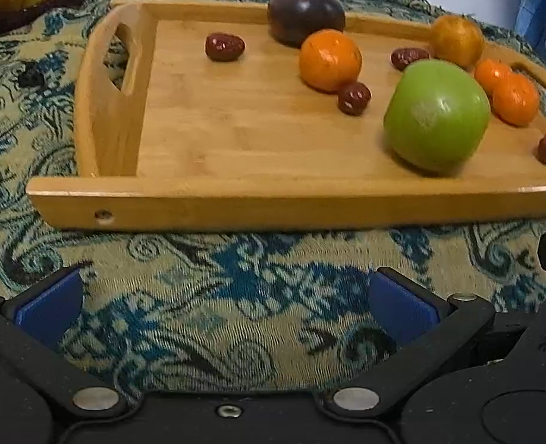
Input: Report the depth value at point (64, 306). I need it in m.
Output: 0.117 metres
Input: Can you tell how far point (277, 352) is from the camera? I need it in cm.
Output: 16.4 centimetres
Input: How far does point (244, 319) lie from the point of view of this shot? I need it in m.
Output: 0.170 metres
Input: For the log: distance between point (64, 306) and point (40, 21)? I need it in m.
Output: 0.348 metres
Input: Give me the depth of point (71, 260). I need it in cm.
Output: 17.4 centimetres
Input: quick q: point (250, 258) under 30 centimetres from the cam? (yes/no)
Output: Yes
